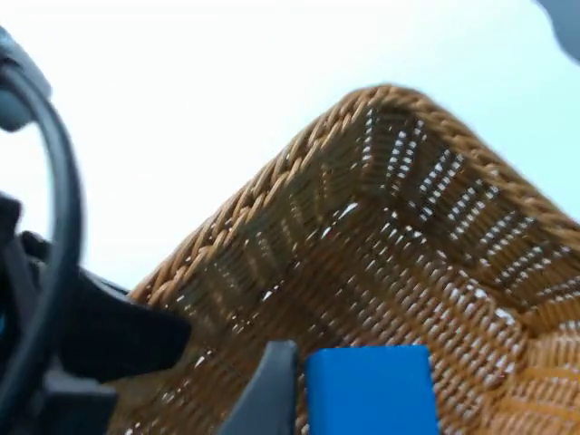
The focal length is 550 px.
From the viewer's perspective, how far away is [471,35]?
1.704ft

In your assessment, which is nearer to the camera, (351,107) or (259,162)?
(351,107)

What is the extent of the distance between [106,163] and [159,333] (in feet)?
0.975

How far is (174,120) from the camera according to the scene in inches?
19.46

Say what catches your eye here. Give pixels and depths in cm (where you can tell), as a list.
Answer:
- blue cube (367,391)
- basket (381,101): 29.9 cm

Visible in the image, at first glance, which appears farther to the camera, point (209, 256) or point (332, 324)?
point (332, 324)

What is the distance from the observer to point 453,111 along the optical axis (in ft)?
1.607

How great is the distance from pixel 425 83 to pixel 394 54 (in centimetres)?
4.2

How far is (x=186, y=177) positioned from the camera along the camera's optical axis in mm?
472

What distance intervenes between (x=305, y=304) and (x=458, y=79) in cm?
27.0

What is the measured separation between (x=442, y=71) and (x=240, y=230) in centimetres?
32.8

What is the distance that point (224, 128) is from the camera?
489mm

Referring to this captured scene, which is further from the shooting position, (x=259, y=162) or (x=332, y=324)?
(x=259, y=162)

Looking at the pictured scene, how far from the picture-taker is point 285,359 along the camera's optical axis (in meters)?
0.105

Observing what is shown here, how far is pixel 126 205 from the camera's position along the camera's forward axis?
0.464 meters

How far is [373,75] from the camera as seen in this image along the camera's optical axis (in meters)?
0.506

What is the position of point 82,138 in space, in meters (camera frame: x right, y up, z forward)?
(-0.181, 0.084, 0.489)

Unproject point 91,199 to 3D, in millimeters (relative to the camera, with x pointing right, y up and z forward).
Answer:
(-166, 28, 466)
